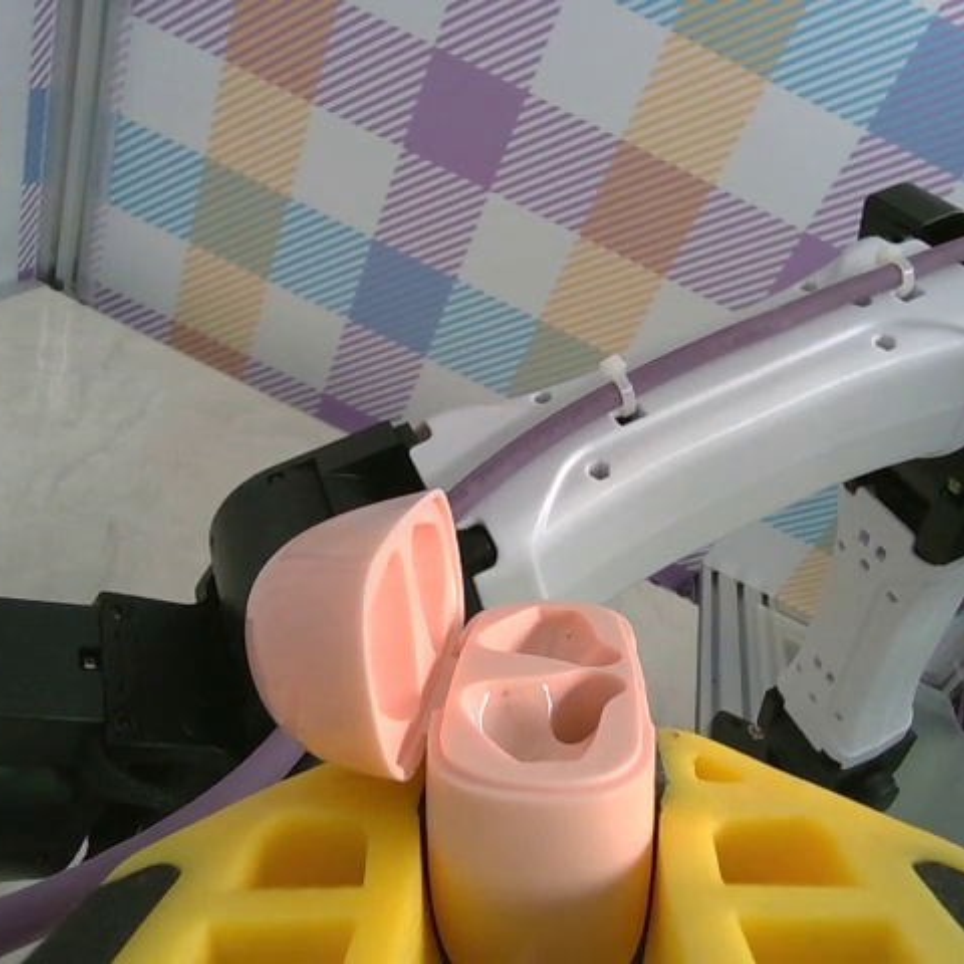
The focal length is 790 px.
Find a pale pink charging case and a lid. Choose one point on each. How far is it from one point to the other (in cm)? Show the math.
Pale pink charging case: at (523, 703), depth ≈ 7.3 cm
Lid: at (354, 613), depth ≈ 6.6 cm
Gap across the image ≈ 1.7 cm
Depth gap = 7.3 - 6.6 = 0.7 cm
Distance = sqrt(gap across the image^2 + depth gap^2) = sqrt(1.7^2 + 0.7^2) = 1.8 cm
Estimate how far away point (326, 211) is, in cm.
74.6
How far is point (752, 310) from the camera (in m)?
0.243
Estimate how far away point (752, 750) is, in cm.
60.9
